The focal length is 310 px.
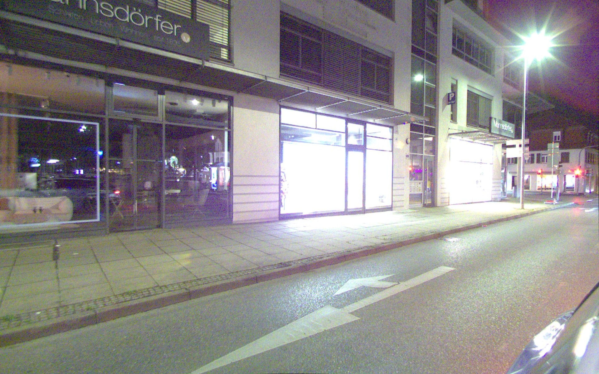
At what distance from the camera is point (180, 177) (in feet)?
48.3

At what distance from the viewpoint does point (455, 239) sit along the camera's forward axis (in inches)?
311

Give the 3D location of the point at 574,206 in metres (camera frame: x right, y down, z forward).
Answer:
(17.15, 1.36, 19.05)

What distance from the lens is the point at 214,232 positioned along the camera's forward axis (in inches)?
289

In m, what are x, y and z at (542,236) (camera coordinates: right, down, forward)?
(6.57, 1.36, 8.23)

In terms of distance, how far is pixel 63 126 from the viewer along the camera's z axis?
1409cm

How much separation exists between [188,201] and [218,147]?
303 centimetres

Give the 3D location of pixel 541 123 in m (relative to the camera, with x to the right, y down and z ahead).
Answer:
(35.85, -8.46, 45.09)

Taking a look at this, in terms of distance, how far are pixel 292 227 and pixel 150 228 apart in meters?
3.54

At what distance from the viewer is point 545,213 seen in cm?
1446

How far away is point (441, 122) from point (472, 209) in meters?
4.44

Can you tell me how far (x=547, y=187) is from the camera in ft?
143

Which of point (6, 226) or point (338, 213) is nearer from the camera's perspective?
point (6, 226)

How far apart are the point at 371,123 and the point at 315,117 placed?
4.18 m

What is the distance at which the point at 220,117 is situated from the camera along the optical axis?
11.5 metres

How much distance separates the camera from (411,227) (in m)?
8.90

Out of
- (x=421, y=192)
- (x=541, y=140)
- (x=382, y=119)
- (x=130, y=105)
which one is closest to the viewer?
(x=130, y=105)

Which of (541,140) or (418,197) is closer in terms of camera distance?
(418,197)

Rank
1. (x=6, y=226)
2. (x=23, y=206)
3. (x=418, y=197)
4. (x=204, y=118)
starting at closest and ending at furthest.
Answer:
(x=6, y=226)
(x=23, y=206)
(x=204, y=118)
(x=418, y=197)

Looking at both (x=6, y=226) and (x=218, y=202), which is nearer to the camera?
(x=6, y=226)

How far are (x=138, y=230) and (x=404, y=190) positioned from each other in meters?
10.9

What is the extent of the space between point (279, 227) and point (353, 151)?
19.5 ft

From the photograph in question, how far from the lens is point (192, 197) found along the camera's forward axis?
910 cm
